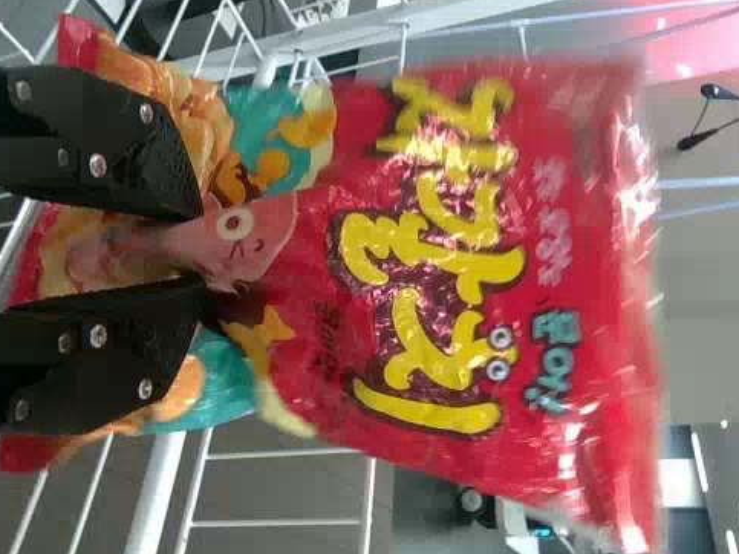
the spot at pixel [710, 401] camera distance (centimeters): 163.8
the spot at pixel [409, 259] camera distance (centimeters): 17.4
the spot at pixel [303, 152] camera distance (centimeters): 20.4
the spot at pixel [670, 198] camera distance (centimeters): 135.2
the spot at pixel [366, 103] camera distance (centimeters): 20.4
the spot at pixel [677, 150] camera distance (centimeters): 140.3
